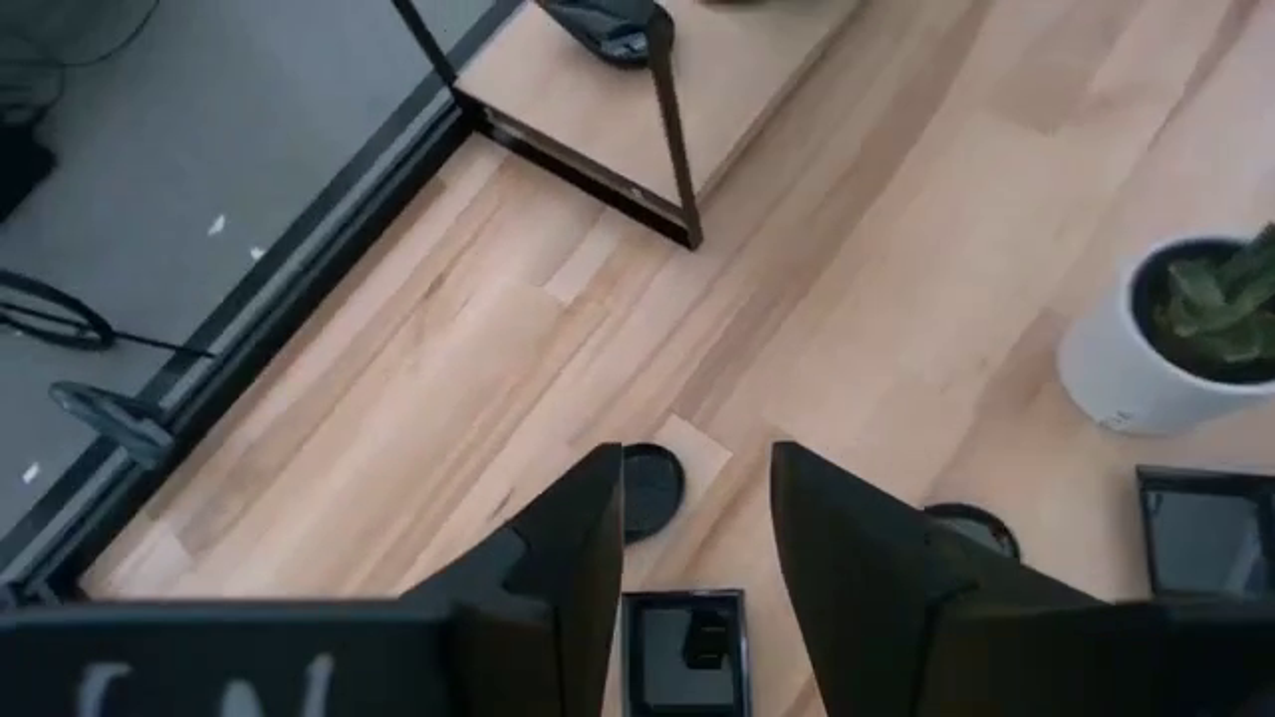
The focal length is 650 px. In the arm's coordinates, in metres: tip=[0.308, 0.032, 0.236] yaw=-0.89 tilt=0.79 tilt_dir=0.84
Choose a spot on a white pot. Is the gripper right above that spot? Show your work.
White pot: pixel (1148, 399)
Where the gripper would land: (739, 598)
Error right in the image: about 0.186 m
Error up in the image: about 0.076 m
Image right, in the arm's axes = (cos(yaw), sin(yaw)) = (cos(-0.89), sin(-0.89)) = (0.629, -0.777)
Image up, in the arm's axes = (-sin(yaw), cos(yaw)) = (0.777, 0.629)
Move = error right * image right + error up * image up = 0.186 * (0.629, -0.777) + 0.076 * (0.777, 0.629) = (0.176, -0.097) m
New position = tip + move = (0.308, 0.032) + (0.176, -0.097) = (0.484, -0.065) m
Length of the move = sqrt(0.176^2 + (-0.097)^2) = 0.201 m
Lined up (within 0.02 m)? 0.201 >= 0.02, so no
